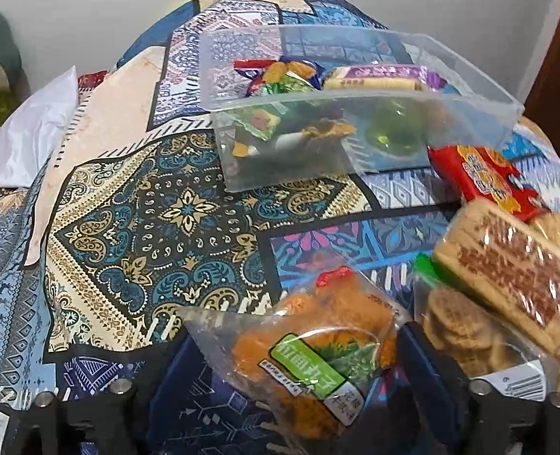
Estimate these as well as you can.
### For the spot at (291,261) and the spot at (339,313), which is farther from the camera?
the spot at (291,261)

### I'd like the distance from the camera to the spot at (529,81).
53.3 inches

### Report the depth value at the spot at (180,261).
6.6 inches

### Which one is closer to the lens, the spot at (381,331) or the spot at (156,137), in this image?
the spot at (381,331)

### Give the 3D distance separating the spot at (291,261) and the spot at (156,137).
6.9 inches

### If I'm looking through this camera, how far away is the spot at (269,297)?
5.9 inches

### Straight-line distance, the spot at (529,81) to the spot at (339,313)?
92.8 inches

